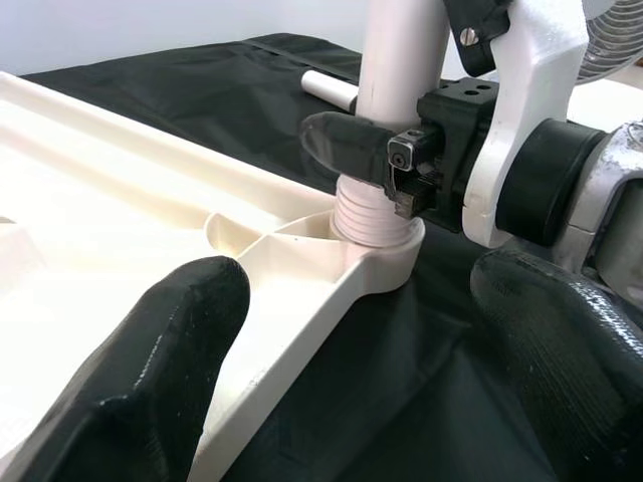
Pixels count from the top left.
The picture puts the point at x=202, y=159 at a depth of 258 millimetres.
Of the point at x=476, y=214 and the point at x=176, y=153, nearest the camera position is the point at x=476, y=214.
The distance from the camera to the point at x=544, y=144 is 136 millimetres.
